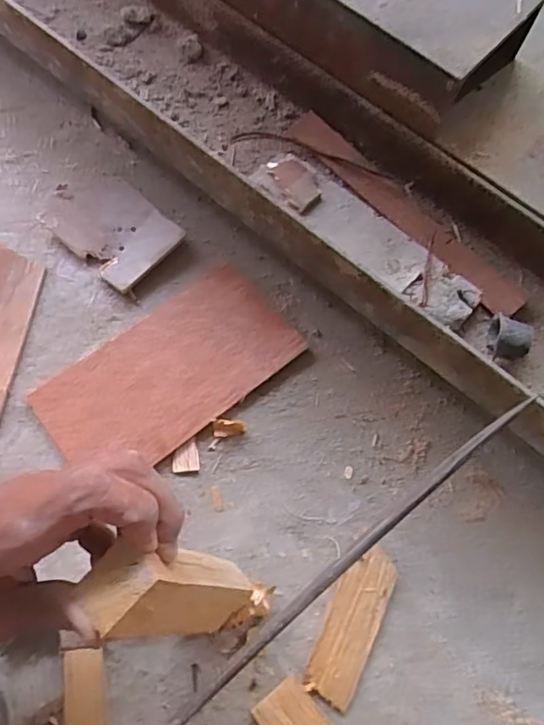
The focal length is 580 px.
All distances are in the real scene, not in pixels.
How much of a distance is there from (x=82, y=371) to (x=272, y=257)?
0.180 m

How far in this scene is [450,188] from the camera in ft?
1.460

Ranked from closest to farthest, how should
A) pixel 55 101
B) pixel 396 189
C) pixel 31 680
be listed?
pixel 31 680 < pixel 396 189 < pixel 55 101

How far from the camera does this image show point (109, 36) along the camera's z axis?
0.509m

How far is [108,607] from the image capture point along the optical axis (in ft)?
0.818

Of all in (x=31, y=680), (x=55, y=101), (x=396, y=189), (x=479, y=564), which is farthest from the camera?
(x=55, y=101)

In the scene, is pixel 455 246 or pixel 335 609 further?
pixel 455 246

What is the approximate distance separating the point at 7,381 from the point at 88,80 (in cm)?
24.6

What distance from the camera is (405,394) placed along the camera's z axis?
45.4cm

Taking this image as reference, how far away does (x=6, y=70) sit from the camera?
0.553 m

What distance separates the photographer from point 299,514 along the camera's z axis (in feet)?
1.372

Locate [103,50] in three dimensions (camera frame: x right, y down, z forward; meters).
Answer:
(-0.148, -0.274, 0.507)

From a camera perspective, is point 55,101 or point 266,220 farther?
point 55,101

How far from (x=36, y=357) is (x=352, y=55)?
330 mm

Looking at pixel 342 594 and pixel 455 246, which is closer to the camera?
pixel 342 594

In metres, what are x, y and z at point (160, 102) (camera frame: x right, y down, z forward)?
(-0.096, -0.222, 0.495)

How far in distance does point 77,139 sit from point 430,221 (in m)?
0.323

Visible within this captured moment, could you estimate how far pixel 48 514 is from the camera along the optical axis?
0.792ft

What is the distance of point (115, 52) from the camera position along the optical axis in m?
0.506

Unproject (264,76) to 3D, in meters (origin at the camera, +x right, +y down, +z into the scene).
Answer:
(-0.006, -0.243, 0.491)

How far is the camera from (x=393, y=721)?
37.6 cm

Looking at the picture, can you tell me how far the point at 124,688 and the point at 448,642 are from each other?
218 mm

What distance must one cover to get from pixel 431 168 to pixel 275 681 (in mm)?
383
